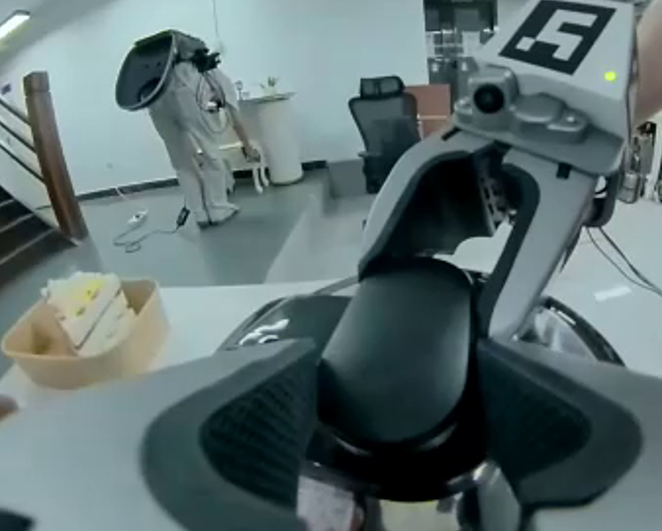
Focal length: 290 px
Is it more than 0.55 ft from the camera to the black handle at (394,377)? Answer yes or no.

No

Pixel (518,251) — depth?

0.3 ft

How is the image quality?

The room is evenly lit, but the image is somewhat soft and has a cool, greenish tint.

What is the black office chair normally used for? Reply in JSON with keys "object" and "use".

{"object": "office chair", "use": "sitting"}

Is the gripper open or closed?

Partly open, around a black object

If you measured from the camera, would pixel (337,98) or pixel (145,134) be closer?

Pixel (337,98)

Estimate the camera's range to pixel (490,24).

11.5 ft

